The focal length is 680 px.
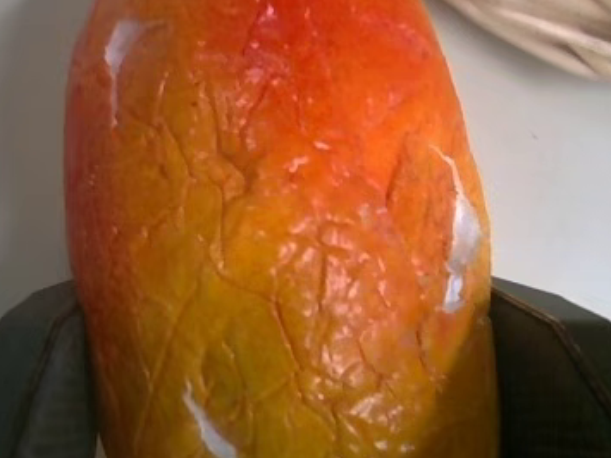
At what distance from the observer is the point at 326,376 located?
0.069 m

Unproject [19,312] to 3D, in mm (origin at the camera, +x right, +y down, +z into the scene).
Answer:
(-32, 9, 73)

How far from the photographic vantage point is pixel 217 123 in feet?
0.230

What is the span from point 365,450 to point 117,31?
5.3 cm

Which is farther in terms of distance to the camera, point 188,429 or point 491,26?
point 491,26

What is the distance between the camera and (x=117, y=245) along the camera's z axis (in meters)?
0.071

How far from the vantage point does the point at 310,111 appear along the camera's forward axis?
0.071 meters

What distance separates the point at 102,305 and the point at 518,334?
0.048m

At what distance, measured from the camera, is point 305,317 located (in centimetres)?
6.8

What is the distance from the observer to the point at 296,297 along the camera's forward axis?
0.068m

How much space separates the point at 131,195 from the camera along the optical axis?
7.1cm

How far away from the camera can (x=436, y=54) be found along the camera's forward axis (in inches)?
3.33

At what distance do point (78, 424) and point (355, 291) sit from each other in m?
0.034

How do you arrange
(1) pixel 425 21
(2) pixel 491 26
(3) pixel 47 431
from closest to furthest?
1. (3) pixel 47 431
2. (1) pixel 425 21
3. (2) pixel 491 26

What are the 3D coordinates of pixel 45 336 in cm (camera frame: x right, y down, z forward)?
(-2.7, 1.1, 6.9)

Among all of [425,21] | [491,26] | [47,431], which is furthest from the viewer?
[491,26]

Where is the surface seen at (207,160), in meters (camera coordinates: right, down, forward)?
(-0.010, -0.007, 0.070)

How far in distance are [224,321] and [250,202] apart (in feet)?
0.040

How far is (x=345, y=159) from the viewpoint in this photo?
7.2 cm

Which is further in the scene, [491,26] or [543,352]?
[491,26]
